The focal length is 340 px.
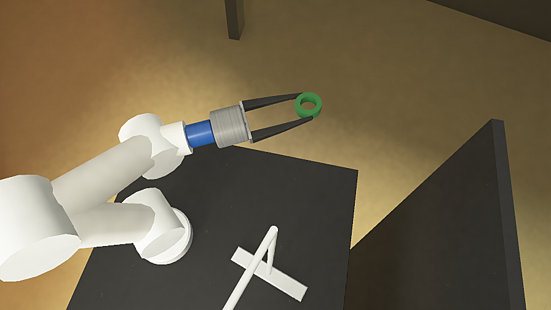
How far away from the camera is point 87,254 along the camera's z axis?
4.868ft

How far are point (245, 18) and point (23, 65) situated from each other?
4.256 ft

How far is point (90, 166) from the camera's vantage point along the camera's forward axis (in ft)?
1.634

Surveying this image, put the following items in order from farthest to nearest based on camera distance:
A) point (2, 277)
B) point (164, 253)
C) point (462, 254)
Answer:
point (164, 253)
point (462, 254)
point (2, 277)

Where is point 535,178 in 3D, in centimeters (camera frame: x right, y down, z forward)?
(130.3, 11.6, 172.6)

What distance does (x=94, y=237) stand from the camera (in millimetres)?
474

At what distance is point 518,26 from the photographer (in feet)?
7.131

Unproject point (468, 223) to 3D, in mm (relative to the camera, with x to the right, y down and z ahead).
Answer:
(325, 116, 581)

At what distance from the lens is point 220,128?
0.633m

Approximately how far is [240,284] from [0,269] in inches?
10.14

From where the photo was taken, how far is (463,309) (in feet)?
1.789

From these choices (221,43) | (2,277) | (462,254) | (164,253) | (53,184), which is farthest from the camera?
(221,43)

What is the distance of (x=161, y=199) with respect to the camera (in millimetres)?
622

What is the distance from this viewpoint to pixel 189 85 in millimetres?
1915

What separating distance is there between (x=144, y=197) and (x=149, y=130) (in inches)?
4.75

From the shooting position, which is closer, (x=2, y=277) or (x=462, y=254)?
(x=2, y=277)

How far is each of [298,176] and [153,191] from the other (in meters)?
0.324

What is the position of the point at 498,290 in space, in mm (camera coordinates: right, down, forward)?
(305, 184, 470)

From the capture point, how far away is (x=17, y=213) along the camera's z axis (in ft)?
1.256

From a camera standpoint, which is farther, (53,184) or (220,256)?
(220,256)

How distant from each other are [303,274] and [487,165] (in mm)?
390

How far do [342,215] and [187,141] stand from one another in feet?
1.206

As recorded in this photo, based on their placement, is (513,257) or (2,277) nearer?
(2,277)
